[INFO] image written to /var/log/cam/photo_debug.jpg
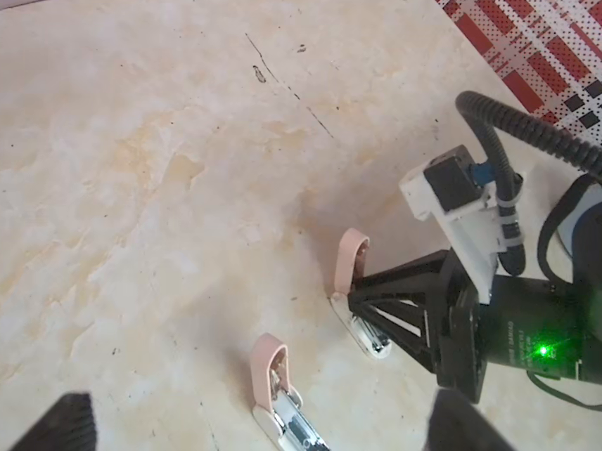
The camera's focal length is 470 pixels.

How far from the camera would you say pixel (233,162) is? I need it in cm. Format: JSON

{"estimate_cm": 43.6}

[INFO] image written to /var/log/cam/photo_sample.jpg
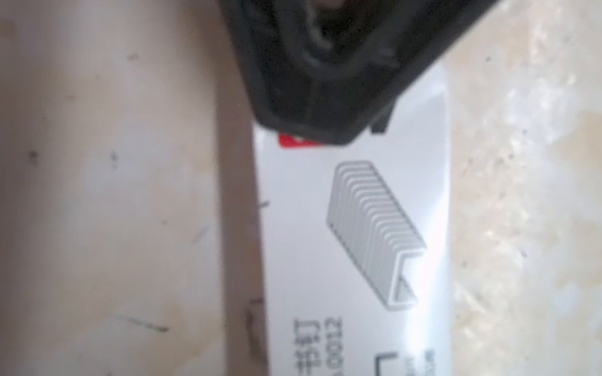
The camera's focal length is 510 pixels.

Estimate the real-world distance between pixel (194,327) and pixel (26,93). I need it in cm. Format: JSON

{"estimate_cm": 4.7}

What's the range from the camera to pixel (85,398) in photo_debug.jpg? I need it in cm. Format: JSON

{"estimate_cm": 9.6}

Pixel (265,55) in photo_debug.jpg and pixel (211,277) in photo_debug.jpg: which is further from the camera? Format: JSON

{"estimate": "pixel (265,55) in photo_debug.jpg"}

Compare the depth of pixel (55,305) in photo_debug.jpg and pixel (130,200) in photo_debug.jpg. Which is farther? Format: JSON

{"estimate": "pixel (130,200) in photo_debug.jpg"}

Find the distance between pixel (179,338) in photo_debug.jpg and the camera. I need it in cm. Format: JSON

{"estimate_cm": 36.2}

